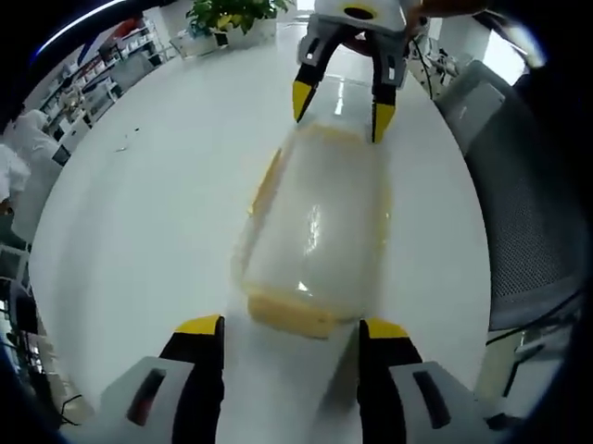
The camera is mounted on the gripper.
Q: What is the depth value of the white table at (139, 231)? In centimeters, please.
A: Approximately 17.2 cm.
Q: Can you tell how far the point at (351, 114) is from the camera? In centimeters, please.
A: The point at (351, 114) sits about 23.2 cm away.
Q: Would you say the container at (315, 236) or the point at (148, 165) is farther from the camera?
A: Probably the point at (148, 165).
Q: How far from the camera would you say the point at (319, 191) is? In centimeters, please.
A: Depth: 17.7 cm.
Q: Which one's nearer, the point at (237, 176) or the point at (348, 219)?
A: The point at (348, 219) is nearer.
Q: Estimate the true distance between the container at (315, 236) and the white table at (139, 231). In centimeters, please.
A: roughly 19.3 cm
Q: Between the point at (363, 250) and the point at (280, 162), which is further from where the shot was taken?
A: It's the point at (280, 162).
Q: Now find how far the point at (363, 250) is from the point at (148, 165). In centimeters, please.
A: About 29.7 cm apart.
